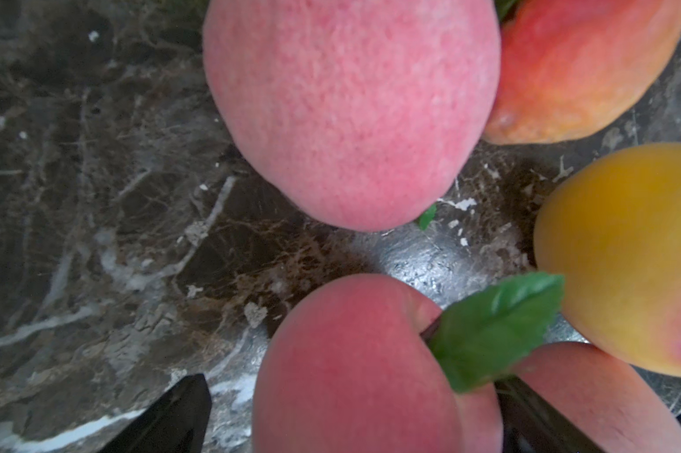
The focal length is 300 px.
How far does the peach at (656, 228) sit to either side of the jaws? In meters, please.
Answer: Best guess: 0.098m to the right.
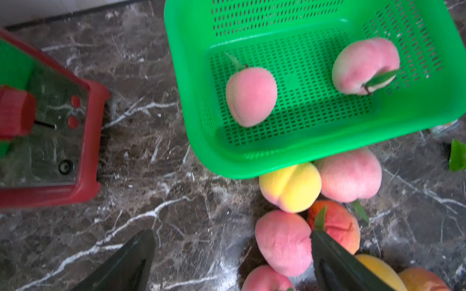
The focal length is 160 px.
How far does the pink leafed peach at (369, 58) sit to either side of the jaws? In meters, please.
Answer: Best guess: 0.197m to the right.
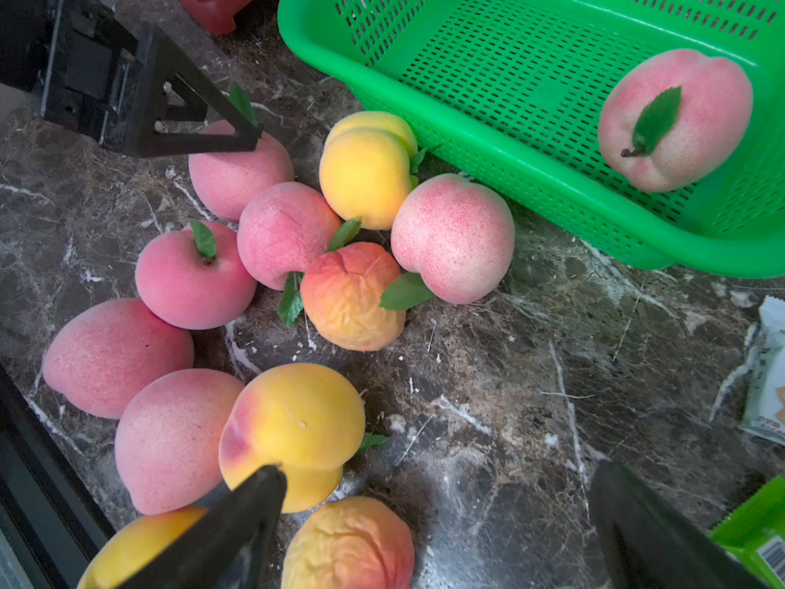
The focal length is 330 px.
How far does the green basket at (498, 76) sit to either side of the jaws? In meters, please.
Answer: Best guess: 0.052m to the right.
